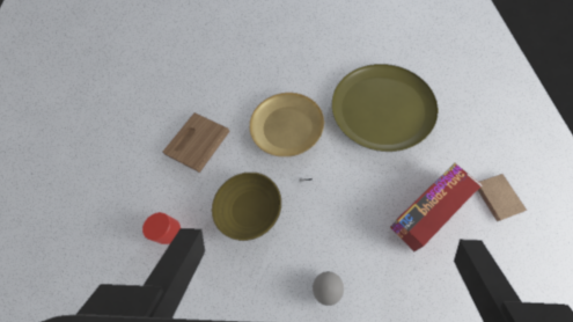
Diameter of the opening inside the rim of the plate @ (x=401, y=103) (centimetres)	18.8 cm
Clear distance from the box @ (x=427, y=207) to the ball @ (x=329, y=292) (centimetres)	10.7 cm
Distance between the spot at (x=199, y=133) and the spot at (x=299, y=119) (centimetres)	17.8 cm
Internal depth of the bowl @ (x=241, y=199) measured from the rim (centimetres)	2.3 cm
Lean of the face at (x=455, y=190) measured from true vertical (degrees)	90 deg
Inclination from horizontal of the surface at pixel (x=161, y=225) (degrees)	1 deg
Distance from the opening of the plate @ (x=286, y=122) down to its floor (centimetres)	1.5 cm
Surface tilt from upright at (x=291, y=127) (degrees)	90 deg
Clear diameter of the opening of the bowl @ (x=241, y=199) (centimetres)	10.1 cm
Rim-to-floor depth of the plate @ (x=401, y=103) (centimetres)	1.4 cm
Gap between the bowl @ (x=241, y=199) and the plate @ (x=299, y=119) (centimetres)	4.1 cm
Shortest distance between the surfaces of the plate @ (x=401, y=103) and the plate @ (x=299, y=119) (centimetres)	1.7 cm
